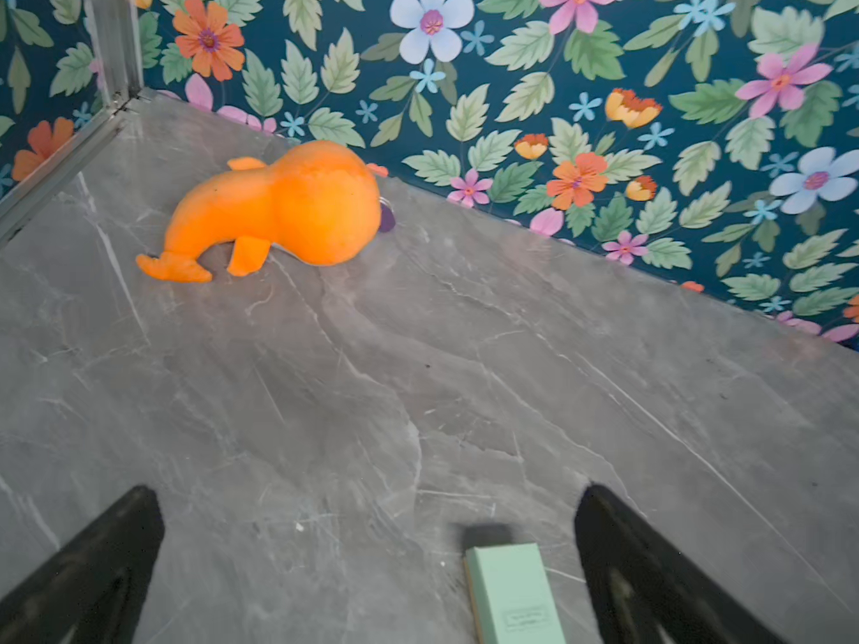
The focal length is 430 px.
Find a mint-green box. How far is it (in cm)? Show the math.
Location: (508, 584)
Edge pixels: (472, 604), (550, 589)
Size in pixels = sqrt((550 - 472)^2 + (604 - 589)^2) = 79 px
Actual size ≈ 5.5 cm
Depth = focal length * actual size / size in pixels = 430 * 5.5 / 79 = 29.9 cm
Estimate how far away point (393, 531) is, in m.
0.31
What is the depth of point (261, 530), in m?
0.29
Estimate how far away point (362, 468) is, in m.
0.33
